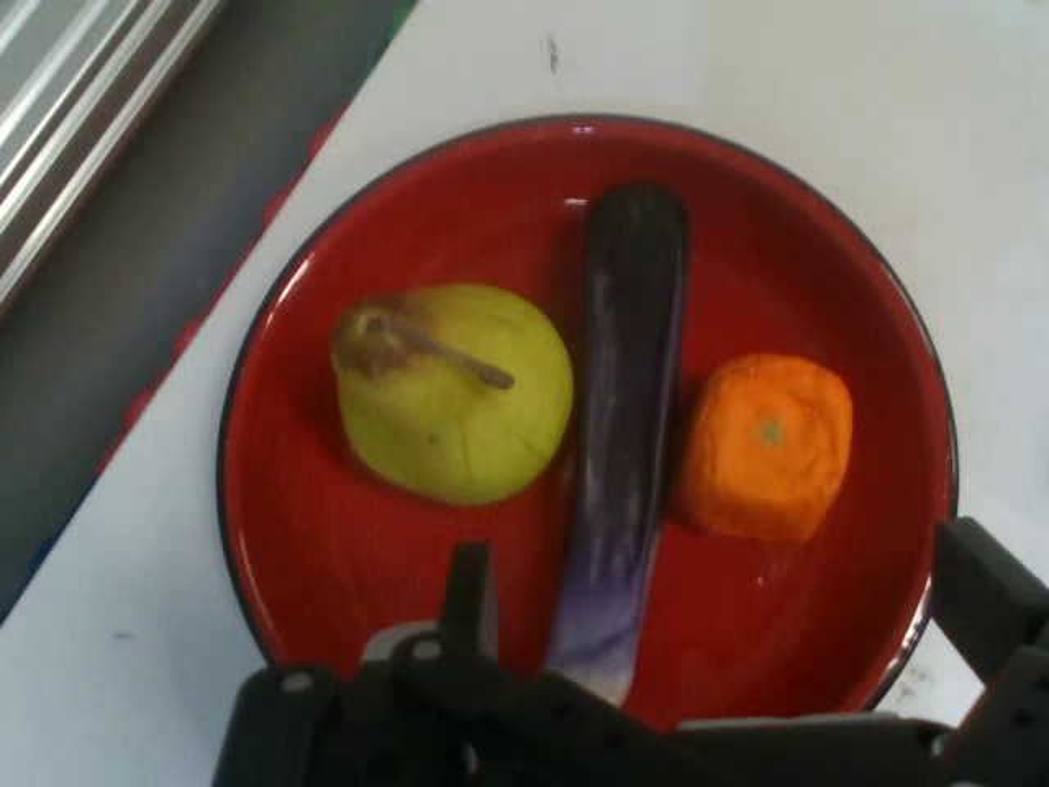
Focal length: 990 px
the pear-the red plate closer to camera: the pear
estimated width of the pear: 75 millimetres
